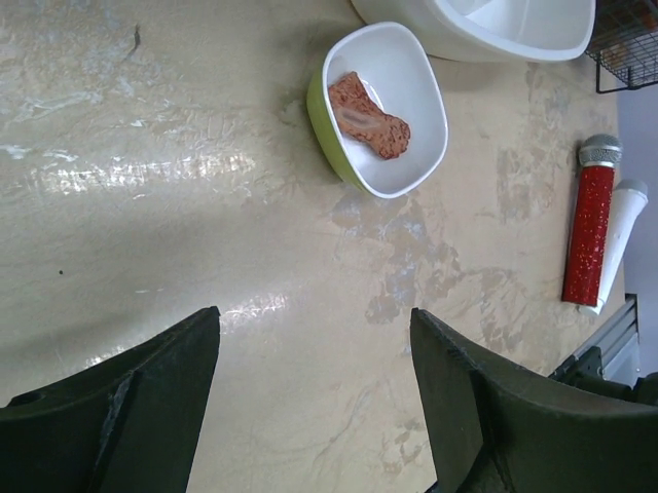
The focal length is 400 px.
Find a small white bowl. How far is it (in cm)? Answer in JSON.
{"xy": [387, 57], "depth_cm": 27.3}
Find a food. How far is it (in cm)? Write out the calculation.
Position in the image: (362, 120)
Edges: (332, 85), (400, 153)
Size in the image = √((400 − 332)² + (153 − 85)²) = 96 px
Real size ≈ 7.0 cm
Distance from the camera = focal length × real size ÷ size in the image = 400 × 7.0 ÷ 96 = 29.2 cm
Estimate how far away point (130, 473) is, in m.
0.082
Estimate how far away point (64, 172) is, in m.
0.187
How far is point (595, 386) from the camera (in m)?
0.511
